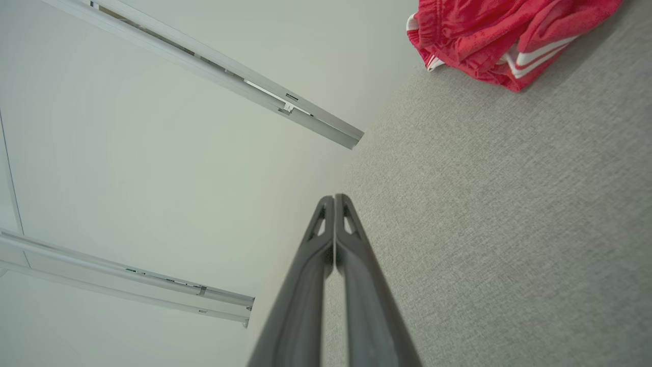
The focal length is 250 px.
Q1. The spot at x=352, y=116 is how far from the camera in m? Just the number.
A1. 0.750

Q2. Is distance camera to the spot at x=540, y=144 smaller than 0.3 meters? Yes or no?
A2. yes

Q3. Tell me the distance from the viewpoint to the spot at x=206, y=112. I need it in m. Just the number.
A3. 0.743

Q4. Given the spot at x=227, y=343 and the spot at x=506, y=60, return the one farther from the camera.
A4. spot at x=227, y=343

